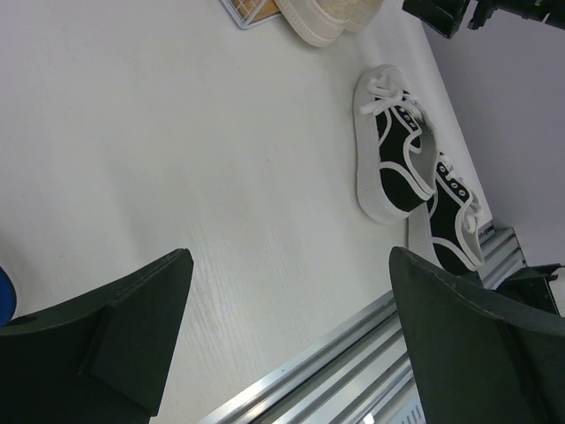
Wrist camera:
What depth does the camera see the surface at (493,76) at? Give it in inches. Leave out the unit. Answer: 26.1
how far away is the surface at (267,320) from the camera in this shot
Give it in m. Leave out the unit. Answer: 0.344
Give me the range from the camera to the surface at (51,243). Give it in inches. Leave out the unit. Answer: 10.0
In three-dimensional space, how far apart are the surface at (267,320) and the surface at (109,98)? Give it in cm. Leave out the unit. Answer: 25.2
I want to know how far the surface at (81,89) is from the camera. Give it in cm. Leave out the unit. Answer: 28.8
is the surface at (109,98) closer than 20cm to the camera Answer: no
